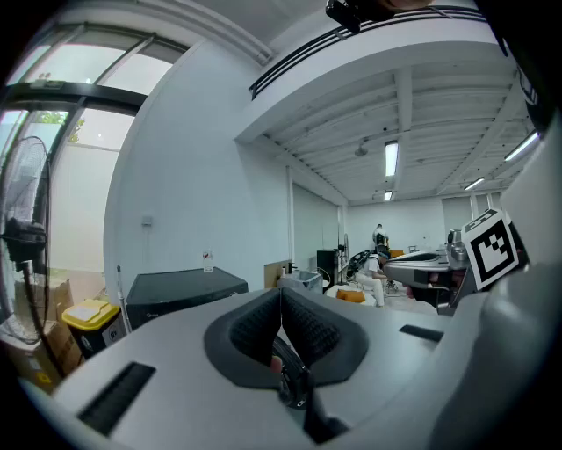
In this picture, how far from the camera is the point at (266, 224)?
200 cm or so.
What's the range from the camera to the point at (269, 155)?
222 cm or so.
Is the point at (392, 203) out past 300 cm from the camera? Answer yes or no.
yes
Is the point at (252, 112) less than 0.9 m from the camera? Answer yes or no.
no
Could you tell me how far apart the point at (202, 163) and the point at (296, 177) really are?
210 cm or so.
